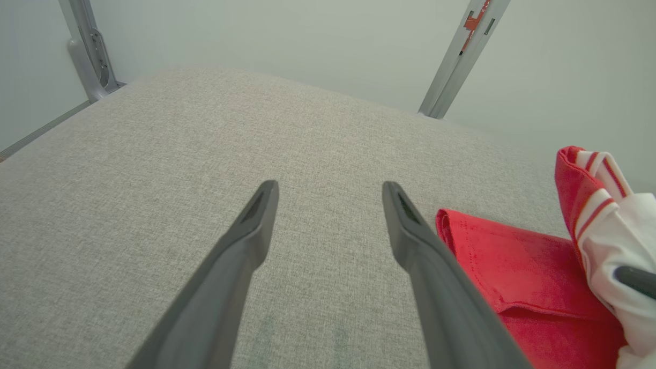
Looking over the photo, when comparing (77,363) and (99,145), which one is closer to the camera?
(77,363)

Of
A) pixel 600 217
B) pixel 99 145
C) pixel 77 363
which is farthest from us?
pixel 99 145

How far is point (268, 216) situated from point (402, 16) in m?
0.67

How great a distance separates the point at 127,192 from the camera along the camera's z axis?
0.21 m

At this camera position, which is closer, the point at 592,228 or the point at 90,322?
the point at 90,322

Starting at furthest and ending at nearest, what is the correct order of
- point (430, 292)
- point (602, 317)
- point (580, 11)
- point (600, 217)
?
point (580, 11) → point (602, 317) → point (600, 217) → point (430, 292)

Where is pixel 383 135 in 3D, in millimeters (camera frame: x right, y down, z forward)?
(73, -65, 344)

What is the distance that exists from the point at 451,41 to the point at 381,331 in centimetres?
66.2

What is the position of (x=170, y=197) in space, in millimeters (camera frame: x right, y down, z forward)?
(-133, 11, 217)

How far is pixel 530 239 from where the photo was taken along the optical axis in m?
0.23

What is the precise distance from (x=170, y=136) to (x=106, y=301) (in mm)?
167

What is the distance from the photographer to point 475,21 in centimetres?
57.0

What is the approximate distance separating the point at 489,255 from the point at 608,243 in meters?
0.07

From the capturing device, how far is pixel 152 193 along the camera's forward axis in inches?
8.56

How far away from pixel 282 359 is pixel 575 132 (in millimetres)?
919

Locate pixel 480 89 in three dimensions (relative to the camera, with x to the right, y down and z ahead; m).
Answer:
(0.395, -0.247, 0.668)

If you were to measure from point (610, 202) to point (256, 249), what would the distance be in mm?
230

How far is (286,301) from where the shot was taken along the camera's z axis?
0.596 feet

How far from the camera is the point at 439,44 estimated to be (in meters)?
0.61

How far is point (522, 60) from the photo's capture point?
0.61m

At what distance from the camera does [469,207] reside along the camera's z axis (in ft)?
0.91

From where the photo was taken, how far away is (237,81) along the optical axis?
389 millimetres

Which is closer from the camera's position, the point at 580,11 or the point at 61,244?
the point at 61,244
